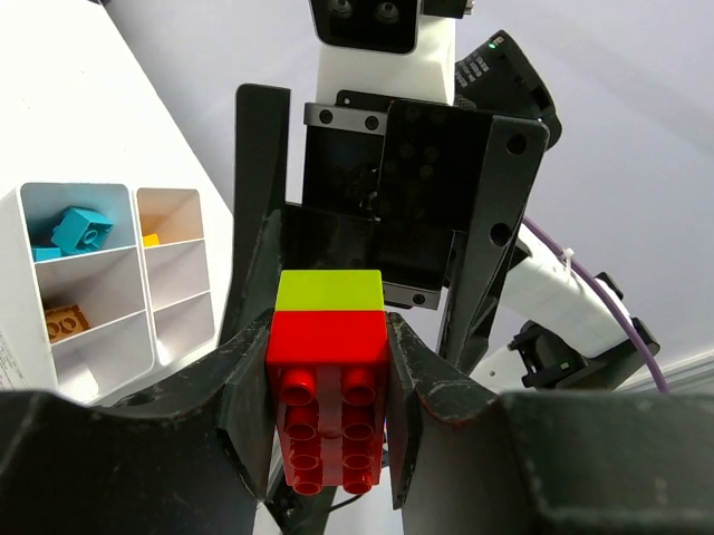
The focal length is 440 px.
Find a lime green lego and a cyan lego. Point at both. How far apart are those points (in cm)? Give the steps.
Lime green lego: pixel (330, 291), depth ≈ 13.0 cm
Cyan lego: pixel (78, 229), depth ≈ 33.4 cm
Offset in the image plane ≈ 20.6 cm
Depth offset = 33.4 − 13.0 = 20.4 cm
Total distance = √(offset in the image plane² + depth offset²) = √(20.6² + 20.4²) = 29.0 cm
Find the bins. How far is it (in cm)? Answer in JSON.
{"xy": [22, 301], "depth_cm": 28.1}
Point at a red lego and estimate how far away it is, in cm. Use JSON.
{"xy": [329, 390], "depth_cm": 11.4}
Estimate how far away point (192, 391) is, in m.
0.08
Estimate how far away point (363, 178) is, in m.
0.20
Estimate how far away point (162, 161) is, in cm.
65.2
